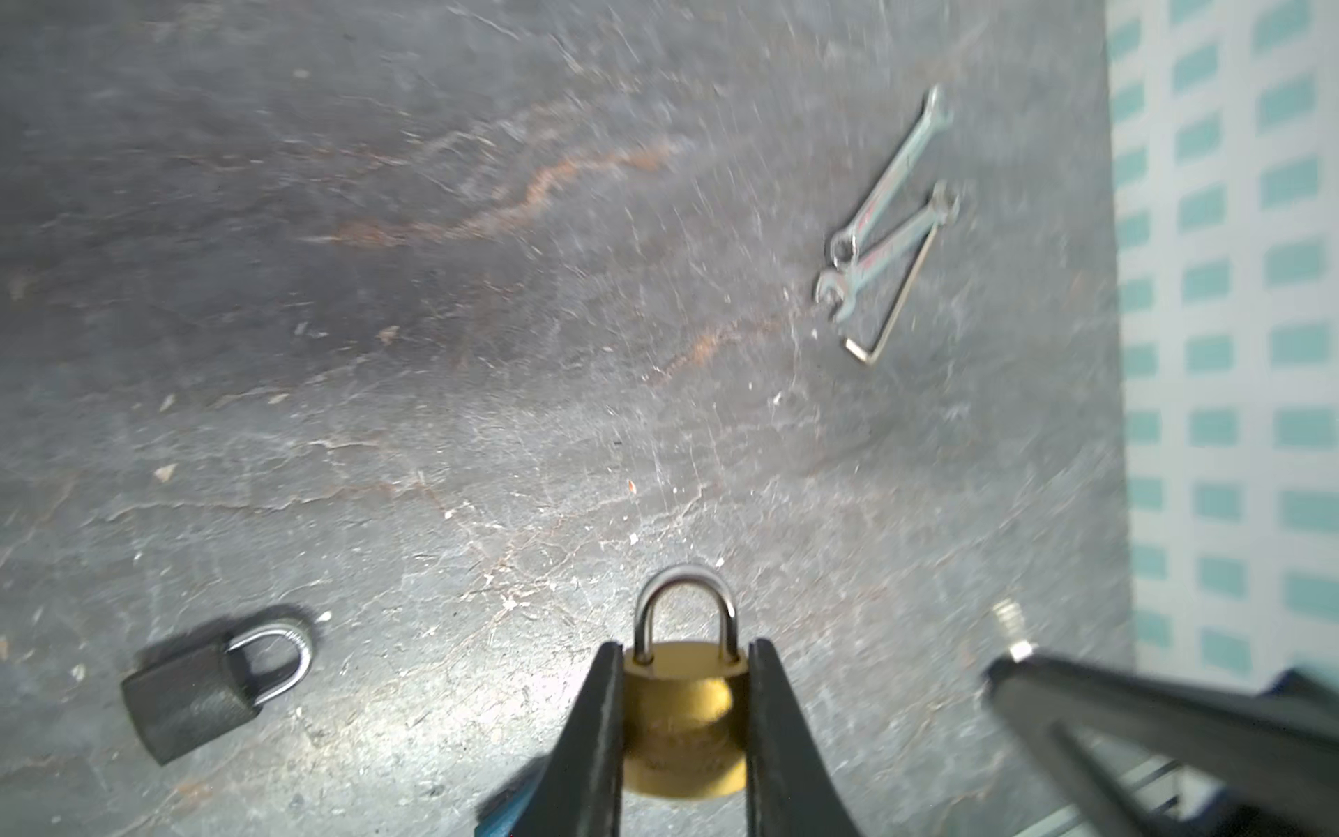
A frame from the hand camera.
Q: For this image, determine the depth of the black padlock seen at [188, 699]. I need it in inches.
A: 6.5in
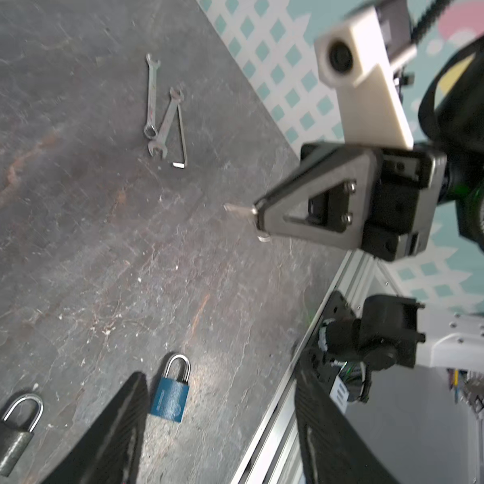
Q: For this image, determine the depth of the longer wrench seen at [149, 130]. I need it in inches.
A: 16.1in
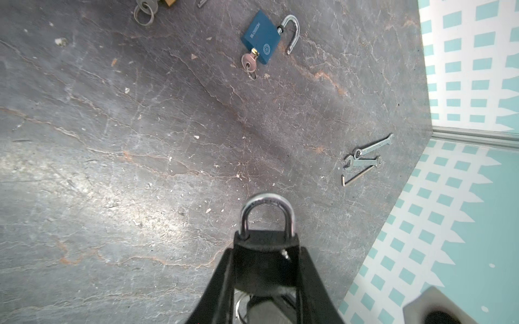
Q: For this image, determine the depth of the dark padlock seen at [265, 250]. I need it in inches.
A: 3.2in
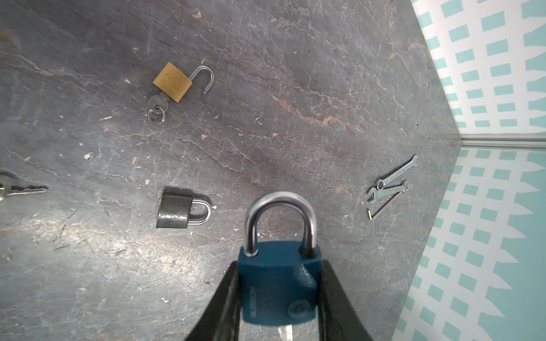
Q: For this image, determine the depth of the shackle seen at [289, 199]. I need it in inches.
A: 3.3in
